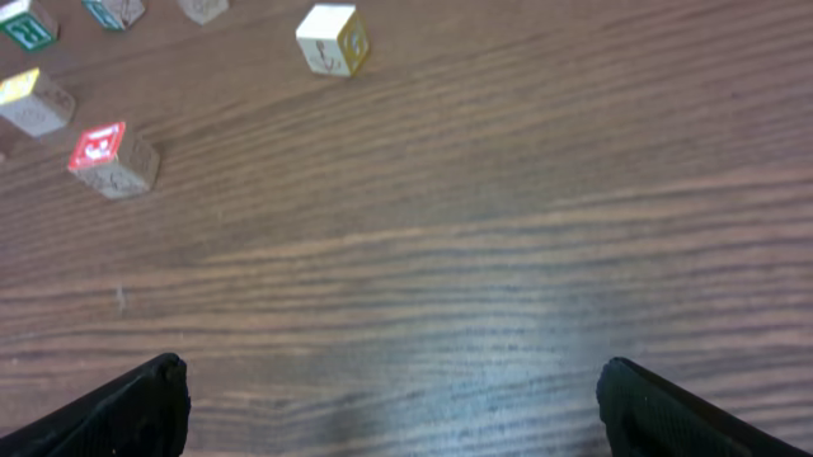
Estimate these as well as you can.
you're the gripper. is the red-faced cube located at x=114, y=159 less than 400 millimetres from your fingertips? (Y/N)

Y.

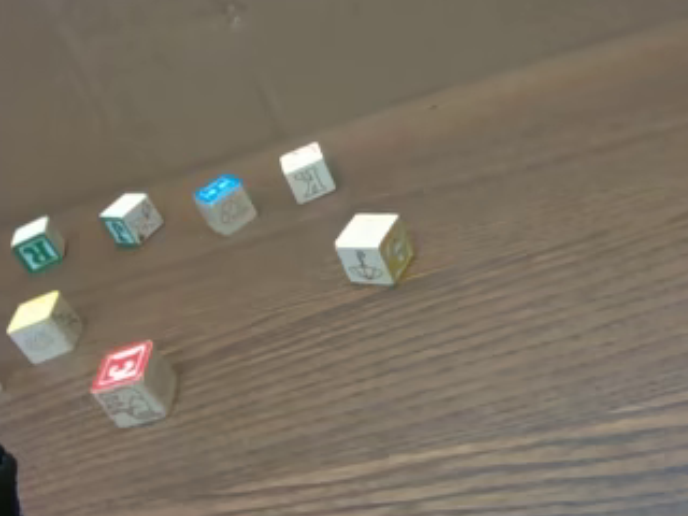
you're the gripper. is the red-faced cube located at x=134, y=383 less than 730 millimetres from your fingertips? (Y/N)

Y.

